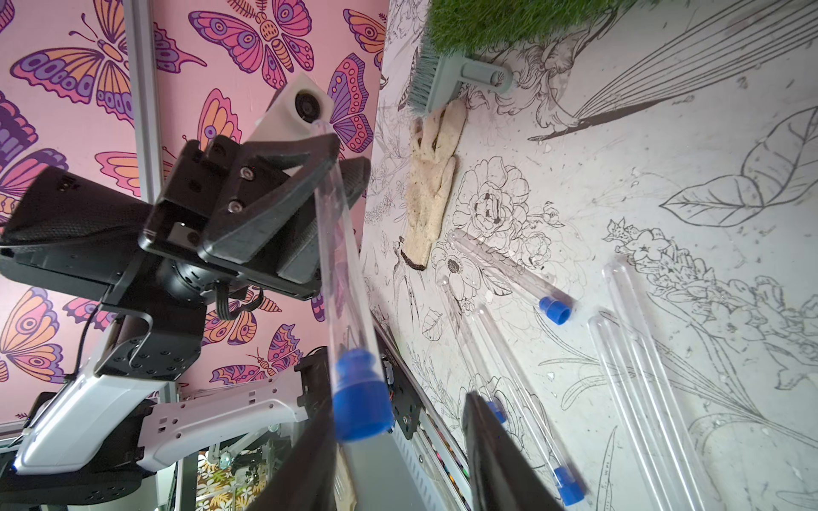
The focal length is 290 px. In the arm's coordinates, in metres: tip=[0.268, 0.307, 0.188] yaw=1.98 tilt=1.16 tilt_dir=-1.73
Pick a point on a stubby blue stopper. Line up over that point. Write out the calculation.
Stubby blue stopper: pixel (362, 407)
Spot straight below the gripper: (659, 349)
Gap right in the image ≈ 0.014 m (as if seen from straight overhead; perspective puts the point's pixel left of the landing spot)
Gap up in the image ≈ 0.011 m (as if seen from straight overhead; perspective puts the point's pixel below the landing spot)
Image right, in the arm's axes = (cos(yaw), sin(yaw)) = (cos(1.98), sin(1.98)) = (-0.398, 0.917)
Image up, in the arm's axes = (-sin(yaw), cos(yaw)) = (-0.917, -0.398)
Move = gap right · image right + gap up · image up = 0.014 · (-0.398, 0.917) + 0.011 · (-0.917, -0.398) = (-0.016, 0.008) m
Target = tip + move = (0.268, 0.307) + (-0.016, 0.008) = (0.252, 0.315) m
Length of the move = √((-0.016)² + 0.008²) = 0.018 m
Lined up before moving (within 0.02 m)? 0.018 < 0.02, so yes
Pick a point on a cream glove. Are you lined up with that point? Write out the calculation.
Cream glove: pixel (430, 160)
Spot straight below the gripper: (659, 349)
Gap right in the image ≈ -0.234 m
Gap up in the image ≈ 0.180 m
Image right, in the arm's axes = (cos(yaw), sin(yaw)) = (cos(1.98), sin(1.98)) = (-0.398, 0.917)
Image up, in the arm's axes = (-sin(yaw), cos(yaw)) = (-0.917, -0.398)
Move = gap right · image right + gap up · image up = -0.234 · (-0.398, 0.917) + 0.180 · (-0.917, -0.398) = (-0.072, -0.286) m
Target = tip + move = (0.268, 0.307) + (-0.072, -0.286) = (0.196, 0.021) m
Length of the move = √((-0.072)² + (-0.286)²) = 0.295 m
Lined up (within 0.02 m)? 0.295 ≥ 0.02, so no
